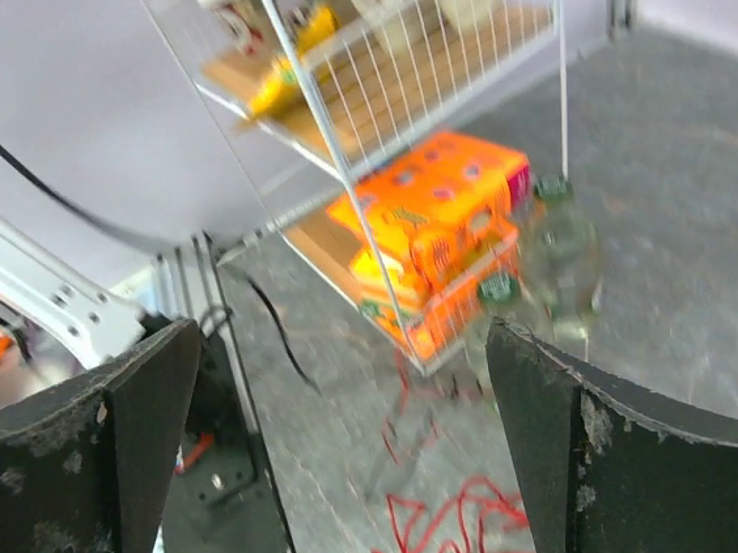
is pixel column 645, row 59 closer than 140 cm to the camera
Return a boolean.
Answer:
True
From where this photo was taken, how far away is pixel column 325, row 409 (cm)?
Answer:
50.4 cm.
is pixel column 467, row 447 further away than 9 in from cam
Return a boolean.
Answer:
True
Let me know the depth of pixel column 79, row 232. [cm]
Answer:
67.5 cm.
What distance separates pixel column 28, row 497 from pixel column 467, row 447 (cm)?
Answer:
40.8 cm.
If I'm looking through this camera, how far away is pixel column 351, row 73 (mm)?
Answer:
336 mm.
